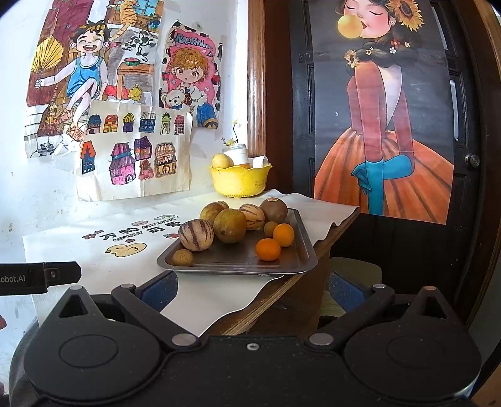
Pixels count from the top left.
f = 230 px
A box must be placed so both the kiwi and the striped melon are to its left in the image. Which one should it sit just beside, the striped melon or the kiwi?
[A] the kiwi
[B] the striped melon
[A]
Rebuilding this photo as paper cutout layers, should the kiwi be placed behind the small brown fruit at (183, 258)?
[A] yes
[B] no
[A]
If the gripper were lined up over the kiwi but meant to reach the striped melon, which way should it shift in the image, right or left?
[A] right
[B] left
[B]
